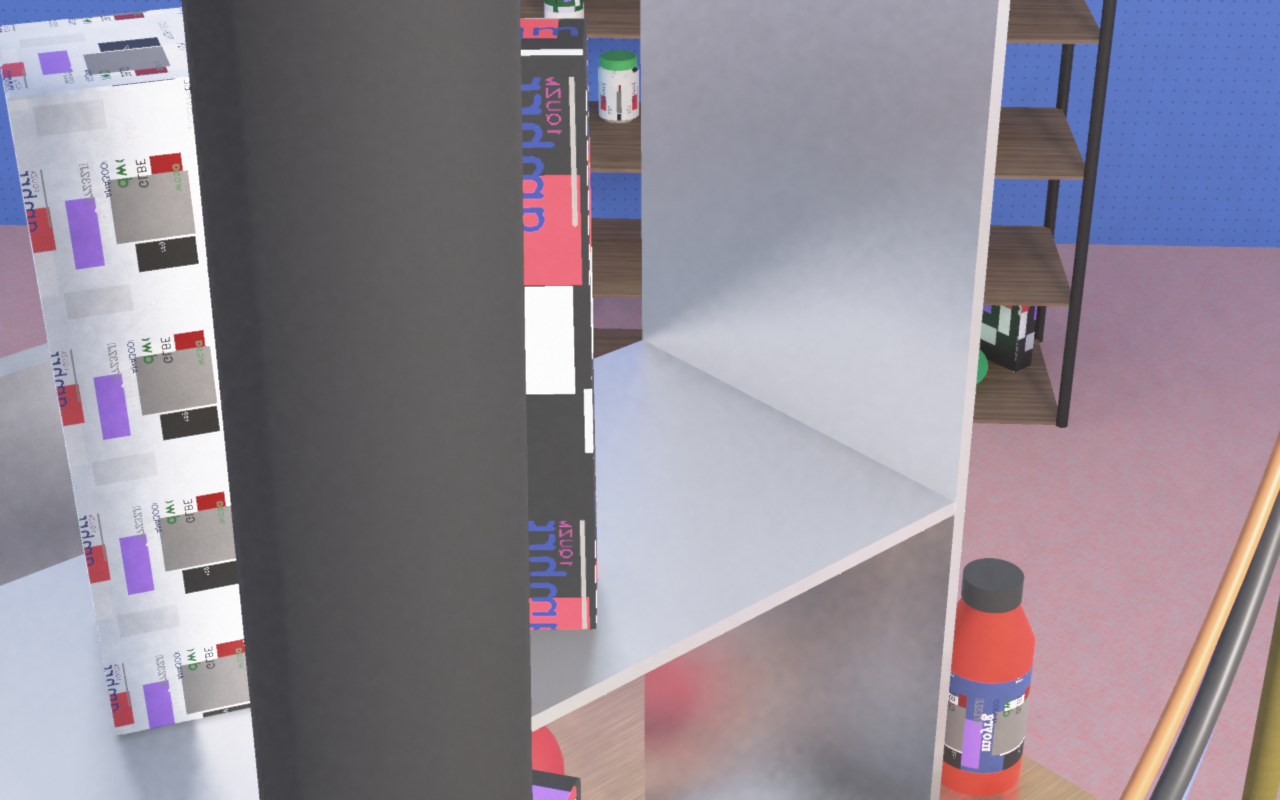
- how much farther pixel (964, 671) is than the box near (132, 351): 413mm
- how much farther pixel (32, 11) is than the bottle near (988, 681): 2350mm
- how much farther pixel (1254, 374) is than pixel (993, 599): 2007mm
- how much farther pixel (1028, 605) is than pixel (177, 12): 1831mm
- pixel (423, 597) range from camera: 397mm
